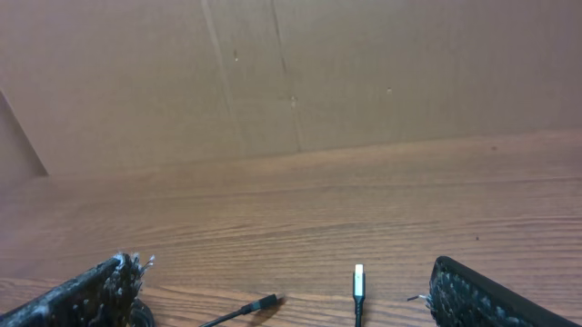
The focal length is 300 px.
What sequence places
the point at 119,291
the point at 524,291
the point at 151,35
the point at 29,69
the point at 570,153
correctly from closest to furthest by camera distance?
the point at 119,291, the point at 524,291, the point at 570,153, the point at 151,35, the point at 29,69

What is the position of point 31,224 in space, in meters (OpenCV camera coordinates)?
(-0.539, 0.131, 0.612)

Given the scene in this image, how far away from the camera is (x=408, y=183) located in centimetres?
45.8

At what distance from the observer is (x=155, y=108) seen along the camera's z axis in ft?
2.325

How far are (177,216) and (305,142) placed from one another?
0.301 metres

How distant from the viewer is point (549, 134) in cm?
50.2

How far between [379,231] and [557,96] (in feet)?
1.360

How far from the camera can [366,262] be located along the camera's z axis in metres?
0.334

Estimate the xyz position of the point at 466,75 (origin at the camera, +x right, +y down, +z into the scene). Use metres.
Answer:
(0.317, -0.153, 0.518)

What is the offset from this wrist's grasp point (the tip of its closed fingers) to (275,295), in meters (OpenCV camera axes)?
(-0.013, 0.110, 0.223)

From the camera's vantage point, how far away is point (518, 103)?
1.692 feet

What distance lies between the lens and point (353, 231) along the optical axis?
0.386 m

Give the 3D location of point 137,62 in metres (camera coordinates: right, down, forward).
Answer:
(-0.343, -0.228, 0.667)

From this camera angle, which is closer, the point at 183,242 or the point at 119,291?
the point at 119,291

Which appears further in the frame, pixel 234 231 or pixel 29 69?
pixel 29 69

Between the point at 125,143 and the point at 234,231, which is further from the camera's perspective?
the point at 125,143

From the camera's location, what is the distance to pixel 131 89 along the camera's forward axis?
0.703 metres

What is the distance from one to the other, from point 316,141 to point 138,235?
15.17 inches

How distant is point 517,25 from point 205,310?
2.021 feet

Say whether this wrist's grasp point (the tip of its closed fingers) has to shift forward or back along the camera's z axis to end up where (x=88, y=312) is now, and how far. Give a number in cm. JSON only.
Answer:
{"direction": "back", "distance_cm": 2.7}

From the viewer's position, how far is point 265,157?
0.676m

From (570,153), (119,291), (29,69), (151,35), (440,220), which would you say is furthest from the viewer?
(29,69)

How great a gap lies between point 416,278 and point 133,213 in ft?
1.645

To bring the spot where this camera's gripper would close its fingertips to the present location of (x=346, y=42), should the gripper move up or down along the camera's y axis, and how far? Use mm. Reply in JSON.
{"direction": "up", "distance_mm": 257}

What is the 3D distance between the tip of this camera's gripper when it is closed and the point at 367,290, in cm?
24.1

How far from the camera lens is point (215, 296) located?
335 mm

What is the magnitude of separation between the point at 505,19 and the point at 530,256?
1.264 ft
